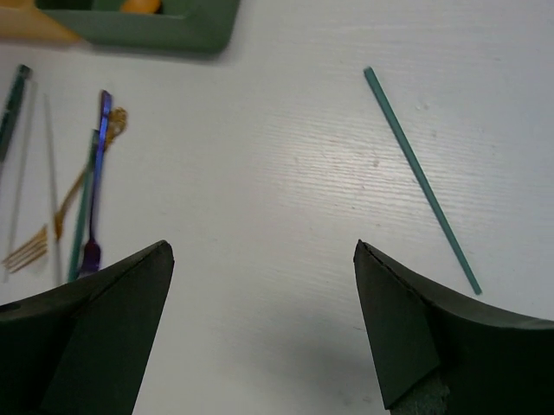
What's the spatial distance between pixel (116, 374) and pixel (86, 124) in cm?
Around 34 cm
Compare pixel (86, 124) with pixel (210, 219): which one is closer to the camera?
Pixel (210, 219)
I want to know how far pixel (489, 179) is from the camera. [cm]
Around 24 cm
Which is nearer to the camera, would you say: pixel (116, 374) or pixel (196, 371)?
Pixel (116, 374)
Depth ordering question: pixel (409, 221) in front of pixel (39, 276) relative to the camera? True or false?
True
